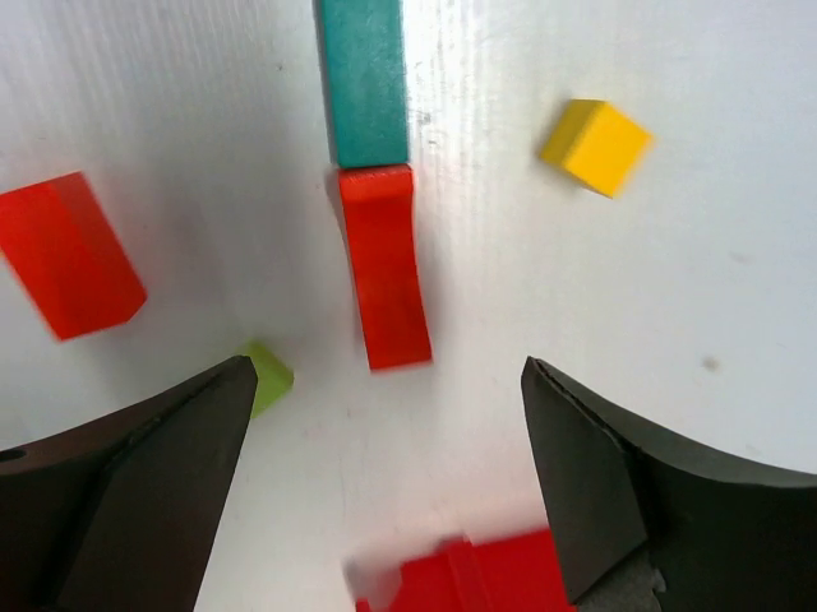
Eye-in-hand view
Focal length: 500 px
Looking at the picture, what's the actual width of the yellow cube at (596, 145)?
About 31 millimetres, judging by the image.

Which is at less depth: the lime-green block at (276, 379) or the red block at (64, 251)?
Should be the red block.

